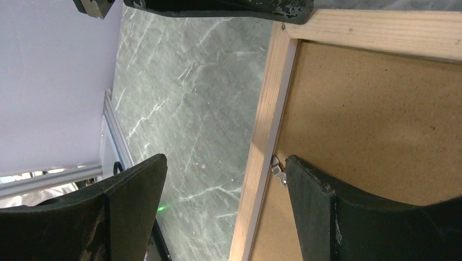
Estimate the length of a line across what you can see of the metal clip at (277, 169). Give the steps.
Actual size ~ 2.1 cm
Opposite edges: (272, 159), (285, 186)
Size in the image = sqrt((285 - 272)**2 + (186 - 159)**2) = 30 px
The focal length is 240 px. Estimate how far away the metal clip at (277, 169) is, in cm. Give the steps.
Depth = focal length * actual size / size in the image = 240 * 2.1 / 30 = 16.8 cm
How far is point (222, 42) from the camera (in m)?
0.21
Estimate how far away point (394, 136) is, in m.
0.11
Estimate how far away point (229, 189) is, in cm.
22.8
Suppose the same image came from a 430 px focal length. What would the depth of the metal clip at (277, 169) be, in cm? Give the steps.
Depth = focal length * actual size / size in the image = 430 * 2.1 / 30 = 30.1 cm
